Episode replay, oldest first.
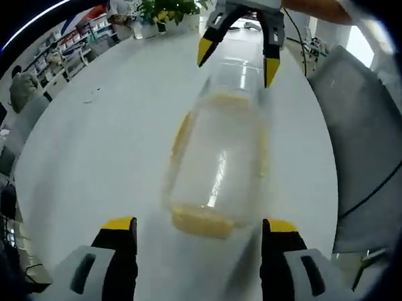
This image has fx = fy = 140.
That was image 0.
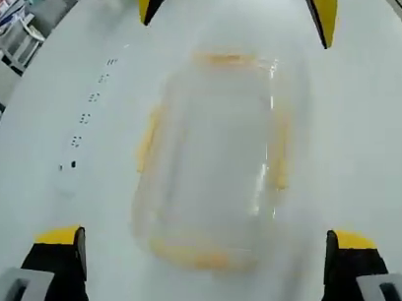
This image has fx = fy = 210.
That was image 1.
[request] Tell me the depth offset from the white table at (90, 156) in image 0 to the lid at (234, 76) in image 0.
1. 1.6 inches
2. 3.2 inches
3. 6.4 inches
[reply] 2. 3.2 inches
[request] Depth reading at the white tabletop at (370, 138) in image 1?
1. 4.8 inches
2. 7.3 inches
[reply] 2. 7.3 inches
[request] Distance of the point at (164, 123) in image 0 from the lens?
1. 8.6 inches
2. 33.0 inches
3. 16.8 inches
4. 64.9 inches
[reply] 1. 8.6 inches
